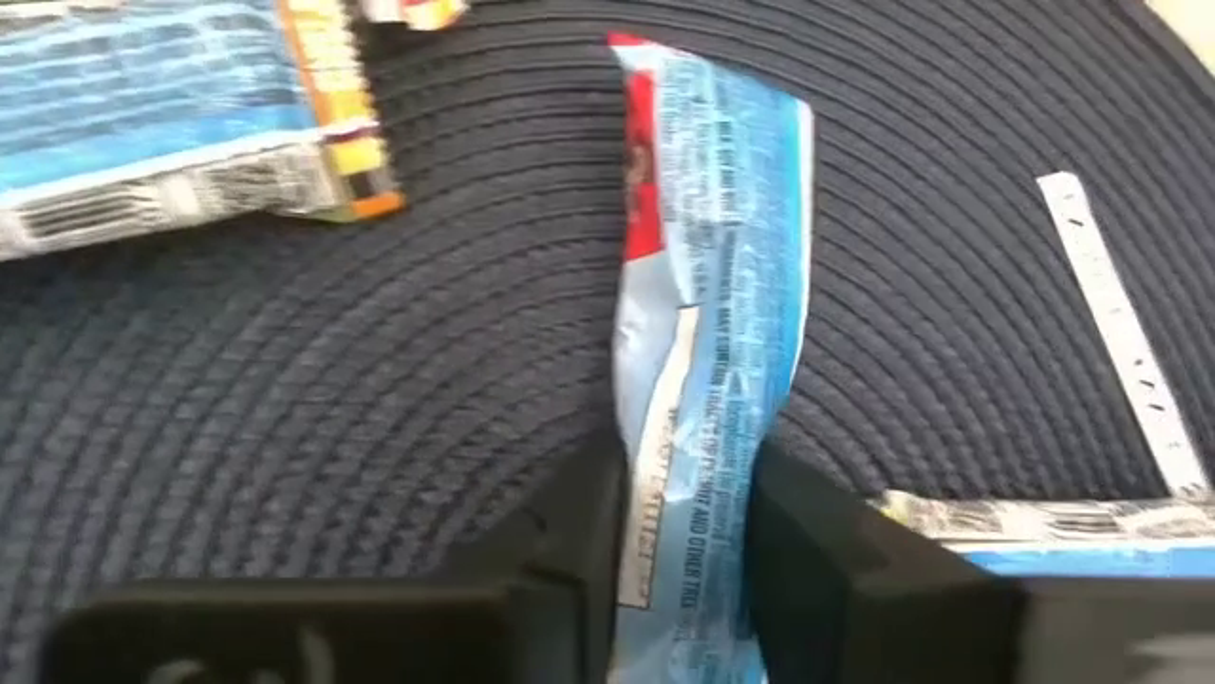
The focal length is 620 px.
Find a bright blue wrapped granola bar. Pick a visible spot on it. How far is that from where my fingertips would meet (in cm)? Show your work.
Where the fingertips would meet: pixel (667, 449), depth ≈ 10.9 cm
Bright blue wrapped granola bar: pixel (707, 323), depth ≈ 9.8 cm
Forward = object depth − fingertip depth = 9.8 − 10.9 = -1.1 cm
Right of the fingertips ≈ 0.5 cm
Down from the fingertips ≈ -2.2 cm
Distance = √(forward² + right² + down²) = √((-1.1)² + 0.5² + (-2.2)²) = 2.5 cm
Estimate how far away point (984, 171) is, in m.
0.14
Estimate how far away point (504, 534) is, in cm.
6.7
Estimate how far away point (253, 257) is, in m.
0.11
